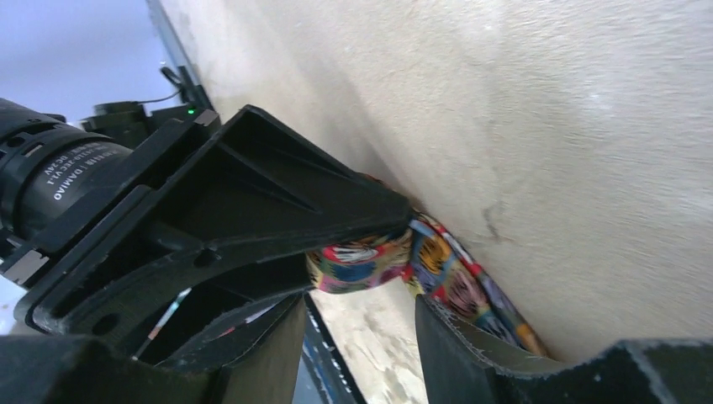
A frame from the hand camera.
how far away is point (614, 156) from the camera in this shot
(in centimetres) Return JSON.
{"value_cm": 9}
Give an estimate of the distance between point (524, 218) and point (34, 312). (in centimetres) Return JSON.
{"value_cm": 14}
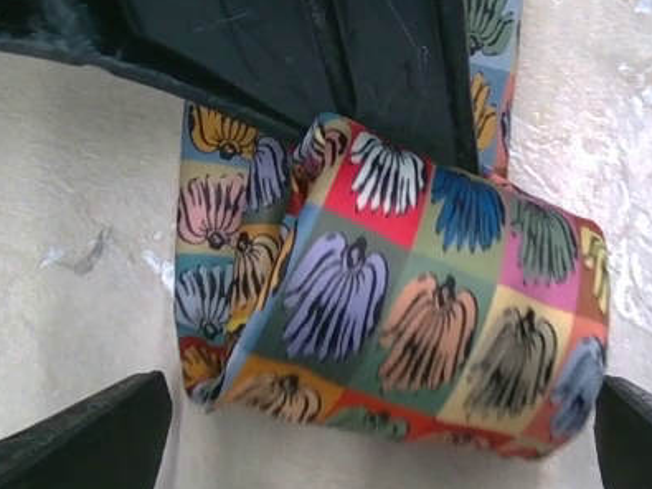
how far away is point (395, 445) from the camera in this shot
(in centimetres) Return JSON.
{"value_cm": 16}
Give an estimate of the distance between point (198, 14) and point (598, 428). (in centimetres) Return JSON.
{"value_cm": 11}
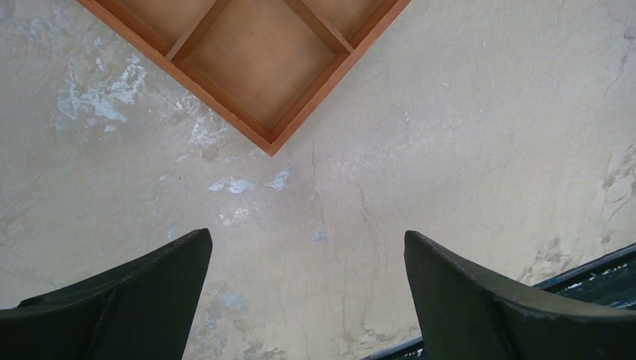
how far away is point (103, 281) from the camera in this shot
(in centimetres) Return JSON.
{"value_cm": 8}
Give an estimate of the distance between point (103, 281) and point (475, 140). (in centimetres) Return JSON.
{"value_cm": 31}
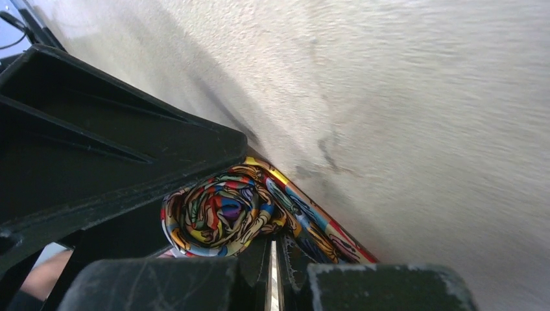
how far away is point (248, 215) from the camera in this shot
(in centimetres) Return JSON.
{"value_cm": 13}
Give an estimate of the distance between point (248, 215) and point (76, 35). (in centimetres) Return JSON.
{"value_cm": 29}
